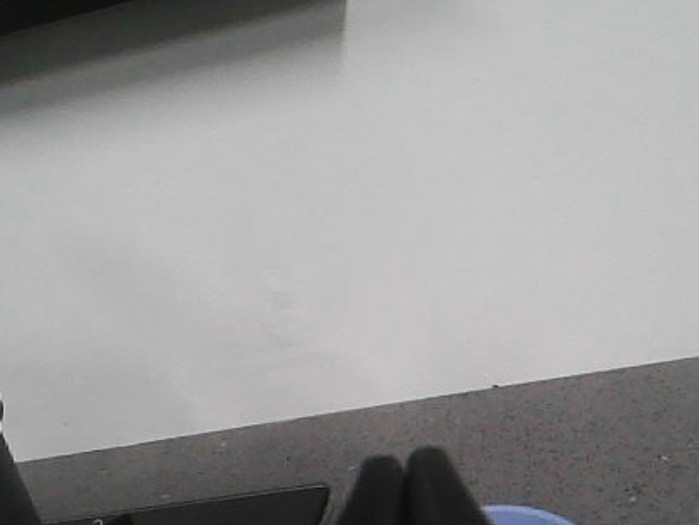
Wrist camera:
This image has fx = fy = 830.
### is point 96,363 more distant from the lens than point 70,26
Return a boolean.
true

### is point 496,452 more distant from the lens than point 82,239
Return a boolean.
false

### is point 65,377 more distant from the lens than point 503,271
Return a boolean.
true

